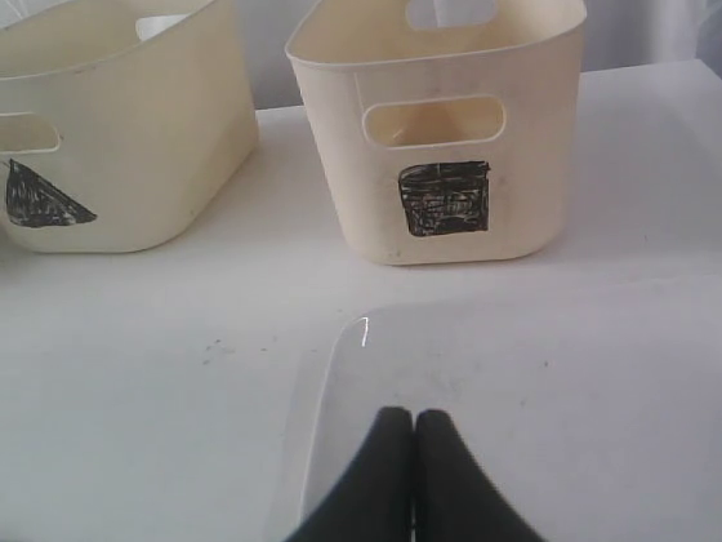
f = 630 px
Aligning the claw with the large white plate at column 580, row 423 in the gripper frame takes 9 cm right and 11 cm down.
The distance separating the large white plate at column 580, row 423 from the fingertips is 22 cm.
